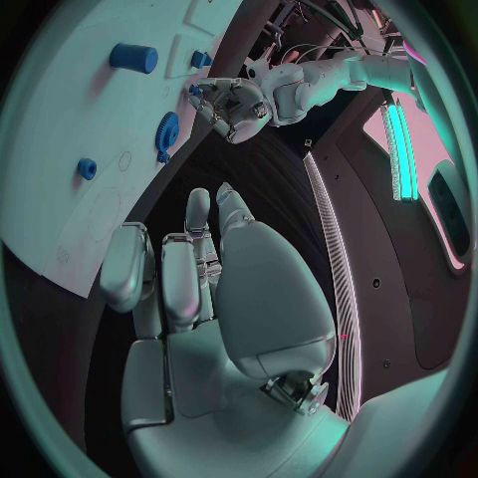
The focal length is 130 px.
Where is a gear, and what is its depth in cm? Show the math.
Pixel: (167, 130)
Endpoints: (157, 159), (175, 113)
Apparent span = sqrt((175 - 157)^2 + (159 - 113)^2) = 49 px
True span ≈ 7.6 cm
Depth = focal length * true span / apparent span = 130 * 7.6 / 49 = 20.2 cm
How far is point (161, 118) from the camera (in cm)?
16.5
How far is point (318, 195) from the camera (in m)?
2.10
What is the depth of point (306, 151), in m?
2.59
